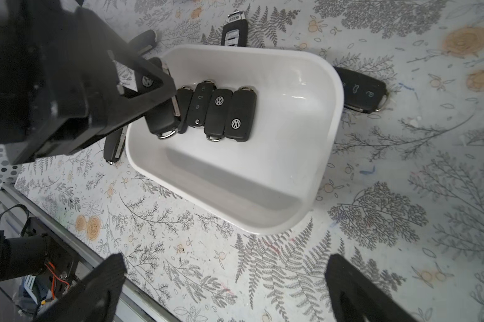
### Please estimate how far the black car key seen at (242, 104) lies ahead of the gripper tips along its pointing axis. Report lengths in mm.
200 millimeters

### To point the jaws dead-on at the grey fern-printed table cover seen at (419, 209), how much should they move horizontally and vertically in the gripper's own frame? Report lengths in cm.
right: 17.1 centimeters, then down: 4.1 centimeters

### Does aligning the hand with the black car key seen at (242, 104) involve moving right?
yes

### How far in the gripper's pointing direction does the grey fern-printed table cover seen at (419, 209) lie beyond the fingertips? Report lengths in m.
0.081 meters

